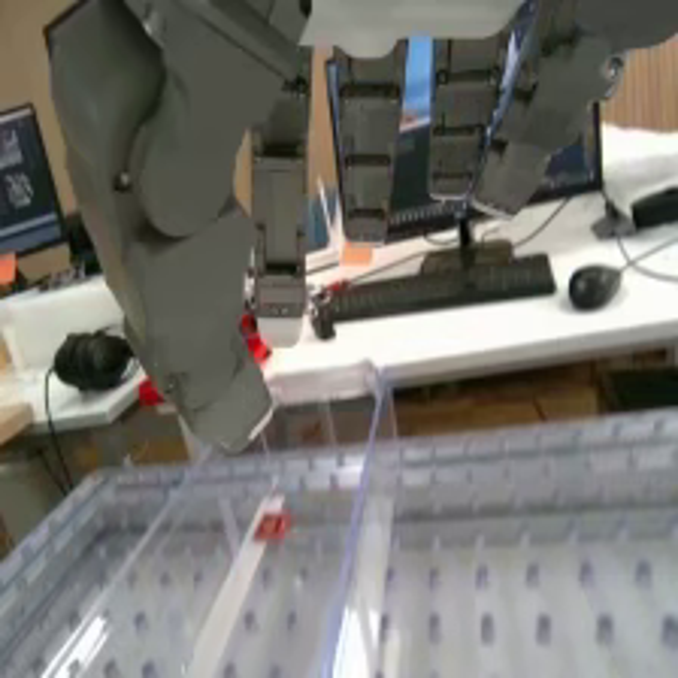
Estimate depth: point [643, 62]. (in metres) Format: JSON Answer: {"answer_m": 1.900}
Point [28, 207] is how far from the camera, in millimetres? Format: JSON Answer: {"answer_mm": 1447}
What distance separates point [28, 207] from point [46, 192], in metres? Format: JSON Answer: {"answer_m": 0.078}
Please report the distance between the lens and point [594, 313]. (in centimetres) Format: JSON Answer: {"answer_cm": 61.0}
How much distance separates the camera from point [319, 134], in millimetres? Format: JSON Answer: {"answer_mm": 2314}
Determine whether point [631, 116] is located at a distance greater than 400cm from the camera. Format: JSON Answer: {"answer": false}
